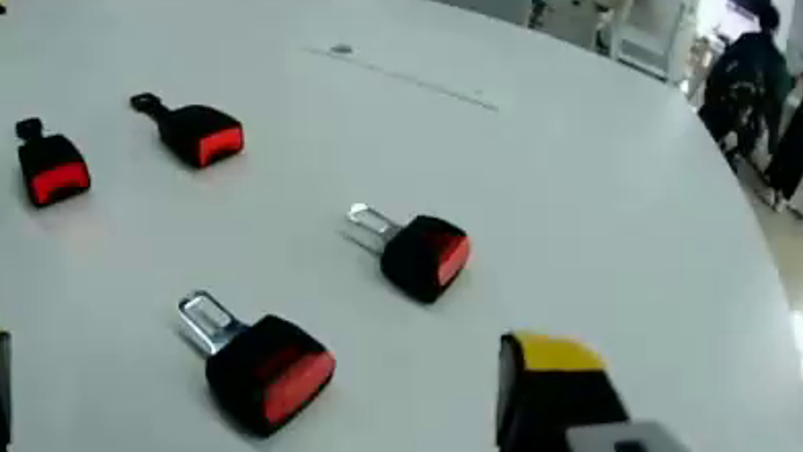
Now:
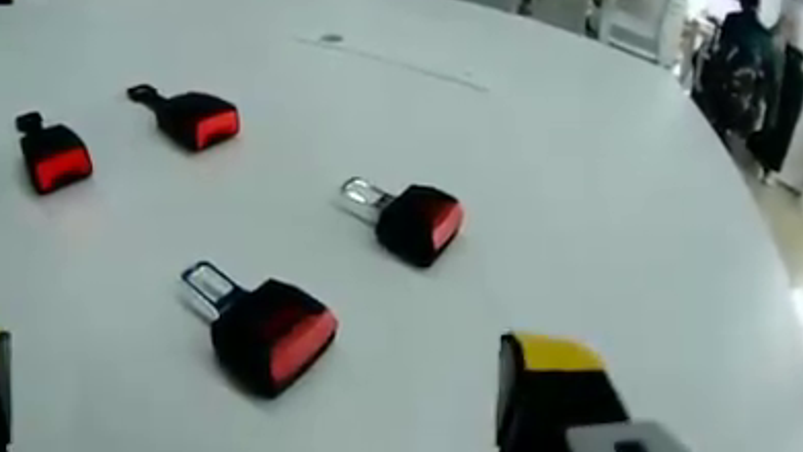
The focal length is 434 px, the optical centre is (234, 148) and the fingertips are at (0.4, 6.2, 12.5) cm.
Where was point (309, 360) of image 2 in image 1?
[304, 401]
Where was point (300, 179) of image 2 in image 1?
[304, 201]
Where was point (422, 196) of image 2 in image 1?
[429, 228]
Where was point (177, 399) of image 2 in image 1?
[170, 430]
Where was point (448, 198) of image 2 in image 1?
[456, 231]
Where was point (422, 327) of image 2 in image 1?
[422, 366]
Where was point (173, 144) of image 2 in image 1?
[175, 159]
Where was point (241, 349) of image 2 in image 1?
[235, 387]
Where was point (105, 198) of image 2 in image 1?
[106, 212]
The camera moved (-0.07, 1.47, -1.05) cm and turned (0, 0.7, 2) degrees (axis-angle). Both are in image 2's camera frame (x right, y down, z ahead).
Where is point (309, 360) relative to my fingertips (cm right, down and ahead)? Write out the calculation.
Match in image 1: (304, 401)
Lens distortion: too large to triangulate
Depth by eye ≈ 18.5 cm
Right of the camera ≈ 3.5 cm
Down from the camera ≈ 10.0 cm
From the fingertips = (right, down, depth) - fingertips = (3.5, 10.0, 18.5) - (0.4, 6.2, 12.5) = (3.1, 3.8, 6.0) cm
Would closing now pinch that exact spot? no
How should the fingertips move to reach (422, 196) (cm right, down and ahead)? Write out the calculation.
Match in image 1: (429, 228)
Lens distortion: too large to triangulate
Depth by eye ≈ 25.9 cm
Right of the camera ≈ 12.0 cm
Down from the camera ≈ 3.0 cm
From the fingertips = (right, down, depth) - fingertips = (12.0, 3.0, 25.9) - (0.4, 6.2, 12.5) = (11.6, -3.2, 13.4) cm
Would closing now pinch that exact spot? no
